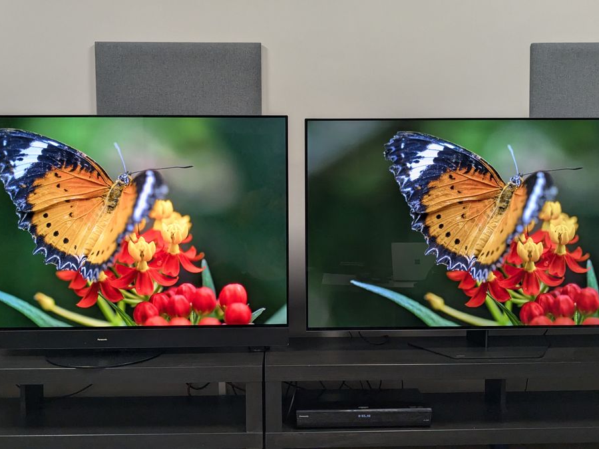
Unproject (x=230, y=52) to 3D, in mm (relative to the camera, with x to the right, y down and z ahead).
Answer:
(-269, -673, 2424)

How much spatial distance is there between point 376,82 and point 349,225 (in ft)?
2.17

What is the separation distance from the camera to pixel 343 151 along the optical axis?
2.17 meters

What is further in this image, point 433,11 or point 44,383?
point 433,11

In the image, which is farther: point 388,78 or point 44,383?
point 388,78

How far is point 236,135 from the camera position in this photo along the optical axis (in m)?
2.15

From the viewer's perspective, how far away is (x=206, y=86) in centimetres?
244

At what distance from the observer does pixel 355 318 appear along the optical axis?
87.6 inches

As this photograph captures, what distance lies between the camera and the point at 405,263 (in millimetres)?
2221

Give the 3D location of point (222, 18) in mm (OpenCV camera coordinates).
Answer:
(-305, -818, 2462)

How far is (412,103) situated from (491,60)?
359 millimetres

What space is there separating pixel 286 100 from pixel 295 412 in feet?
3.93

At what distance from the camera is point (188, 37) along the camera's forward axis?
2.46m

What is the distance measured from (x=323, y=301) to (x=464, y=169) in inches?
26.8

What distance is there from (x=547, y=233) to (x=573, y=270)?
17 centimetres

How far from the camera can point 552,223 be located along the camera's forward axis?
2.23 m

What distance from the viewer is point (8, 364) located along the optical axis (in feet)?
6.83

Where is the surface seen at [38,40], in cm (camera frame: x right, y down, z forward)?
(-103, -73, 244)

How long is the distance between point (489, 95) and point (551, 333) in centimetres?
99

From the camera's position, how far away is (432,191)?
2.20 metres
